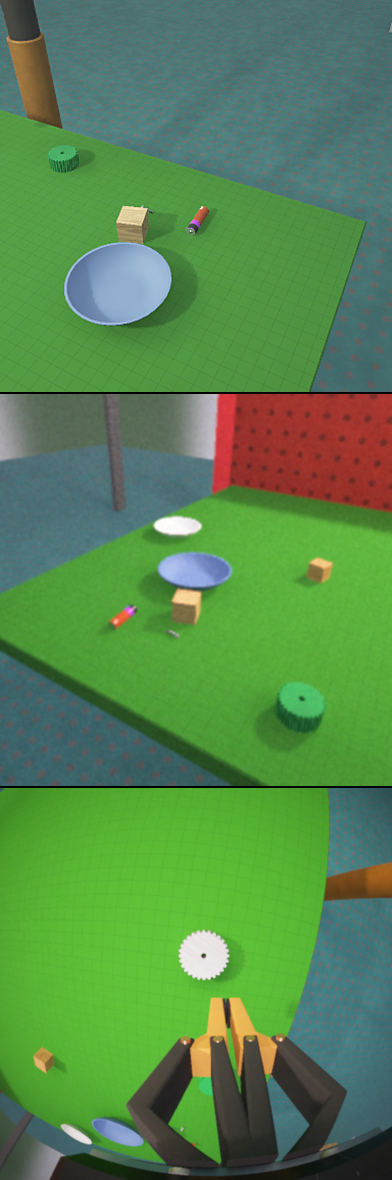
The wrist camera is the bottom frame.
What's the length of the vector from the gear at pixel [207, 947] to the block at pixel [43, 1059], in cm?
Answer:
I get 35.8 cm.
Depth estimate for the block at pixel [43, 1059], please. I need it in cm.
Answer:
26.9 cm or so.
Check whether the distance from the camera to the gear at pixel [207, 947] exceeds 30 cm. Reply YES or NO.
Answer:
NO
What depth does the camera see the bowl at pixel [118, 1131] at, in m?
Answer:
Roughly 0.360 m.
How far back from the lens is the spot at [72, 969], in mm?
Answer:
230 mm from the camera.
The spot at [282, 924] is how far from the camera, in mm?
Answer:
The camera is 195 mm from the spot at [282, 924].
